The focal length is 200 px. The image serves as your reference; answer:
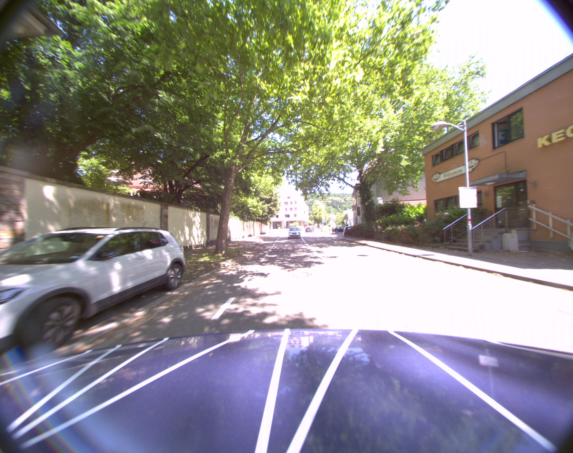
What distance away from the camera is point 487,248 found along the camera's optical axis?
9181 mm

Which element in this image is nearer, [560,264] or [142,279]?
[142,279]

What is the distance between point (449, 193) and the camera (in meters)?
13.7

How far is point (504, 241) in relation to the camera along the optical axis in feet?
29.6

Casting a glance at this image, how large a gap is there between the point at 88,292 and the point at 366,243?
18.0 m

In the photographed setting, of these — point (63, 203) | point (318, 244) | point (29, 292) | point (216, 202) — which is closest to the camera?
point (29, 292)

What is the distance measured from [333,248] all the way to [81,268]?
46.6 feet

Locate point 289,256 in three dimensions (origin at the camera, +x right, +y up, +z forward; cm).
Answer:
(10, -161, 1174)

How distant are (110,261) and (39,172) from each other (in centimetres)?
901

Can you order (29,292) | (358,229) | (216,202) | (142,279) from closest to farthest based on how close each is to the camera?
(29,292) < (142,279) < (216,202) < (358,229)

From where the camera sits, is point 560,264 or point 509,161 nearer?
point 560,264

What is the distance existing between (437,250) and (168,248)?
41.1 ft

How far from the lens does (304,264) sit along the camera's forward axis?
30.9 feet

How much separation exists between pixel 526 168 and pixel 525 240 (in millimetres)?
3256

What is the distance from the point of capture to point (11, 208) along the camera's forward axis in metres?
4.96

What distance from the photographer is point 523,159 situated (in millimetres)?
9318

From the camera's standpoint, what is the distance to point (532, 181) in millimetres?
9006

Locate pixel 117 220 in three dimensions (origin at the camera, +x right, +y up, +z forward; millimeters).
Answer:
(-6777, 344, 8025)

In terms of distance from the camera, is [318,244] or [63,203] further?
[318,244]

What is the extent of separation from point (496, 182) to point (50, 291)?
14.7 metres

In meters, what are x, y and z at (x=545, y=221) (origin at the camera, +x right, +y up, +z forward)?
(11.02, 0.29, 8.62)

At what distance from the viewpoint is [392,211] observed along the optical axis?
22.6 metres

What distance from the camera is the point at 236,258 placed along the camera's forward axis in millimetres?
10634
